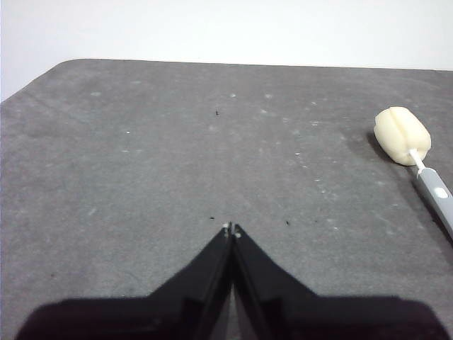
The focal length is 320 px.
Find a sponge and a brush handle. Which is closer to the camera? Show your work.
Sponge: pixel (400, 132), depth: about 39.3 cm
Brush handle: pixel (439, 196), depth: about 32.2 cm
Compare the depths: 32.2 < 39.3
Answer: brush handle
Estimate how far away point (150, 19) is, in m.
0.679
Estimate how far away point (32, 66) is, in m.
0.724
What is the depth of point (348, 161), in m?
0.402
